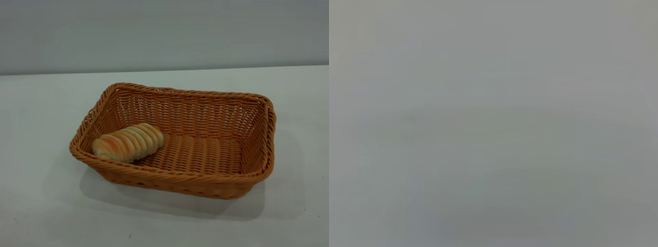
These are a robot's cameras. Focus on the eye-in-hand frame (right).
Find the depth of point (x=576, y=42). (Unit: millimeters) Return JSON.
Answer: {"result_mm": 537}
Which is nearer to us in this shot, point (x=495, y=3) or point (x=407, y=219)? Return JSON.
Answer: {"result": "point (x=407, y=219)"}
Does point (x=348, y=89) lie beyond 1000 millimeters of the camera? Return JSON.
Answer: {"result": false}
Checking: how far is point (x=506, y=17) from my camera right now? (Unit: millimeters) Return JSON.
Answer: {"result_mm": 552}
